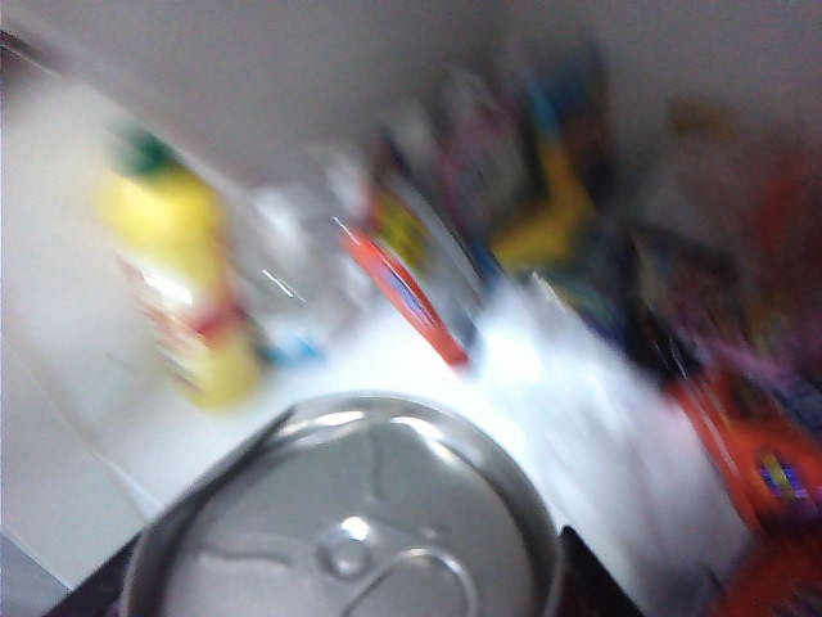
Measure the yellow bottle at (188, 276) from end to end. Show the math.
Physical size ≈ 20.0 cm
Edge pixels: (130, 133), (238, 398)
Size in pixels = √((238 − 130)² + (398 − 133)²) = 286 px
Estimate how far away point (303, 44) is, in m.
0.413
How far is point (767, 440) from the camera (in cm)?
35.7
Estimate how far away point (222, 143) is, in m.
0.389
